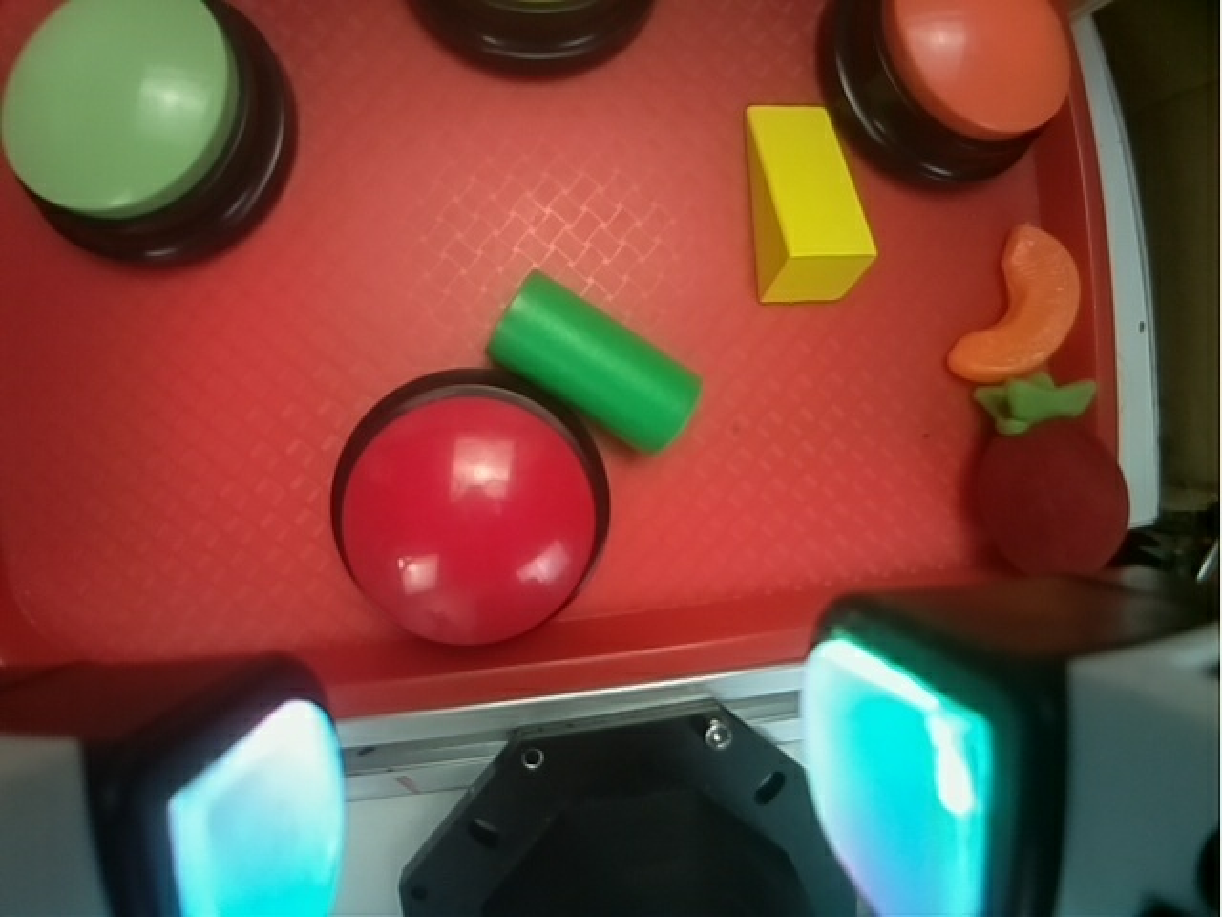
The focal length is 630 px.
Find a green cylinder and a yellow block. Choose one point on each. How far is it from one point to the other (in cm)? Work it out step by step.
Green cylinder: pixel (554, 339), depth ≈ 17.4 cm
Yellow block: pixel (812, 230), depth ≈ 18.6 cm
Difference across the image ≈ 8.5 cm
Depth difference = 18.6 - 17.4 = 1.2 cm
Total distance = √(difference across the image² + depth difference²) = √(8.5² + 1.2²) = 8.6 cm
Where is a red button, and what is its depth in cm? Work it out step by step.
Pixel: (472, 505)
Edge pixels: (389, 613), (557, 417)
Size in the image = √((557 - 389)² + (613 - 417)²) = 258 px
Actual size ≈ 7.1 cm
Depth = focal length × actual size / size in the image = 630 × 7.1 / 258 = 17.3 cm
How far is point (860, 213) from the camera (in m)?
0.190
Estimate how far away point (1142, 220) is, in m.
0.230
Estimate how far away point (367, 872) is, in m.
0.202
